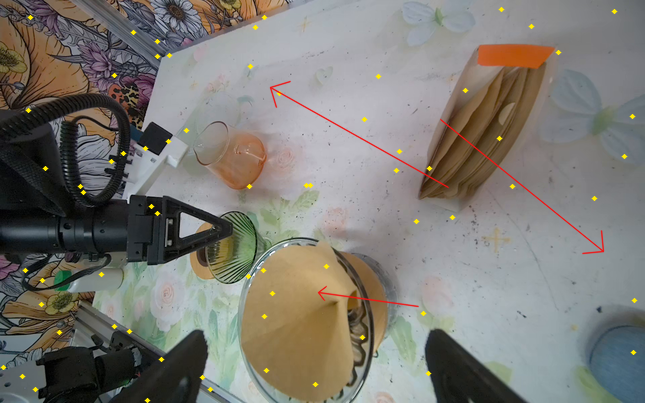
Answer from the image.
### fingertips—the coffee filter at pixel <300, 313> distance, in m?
0.116 m

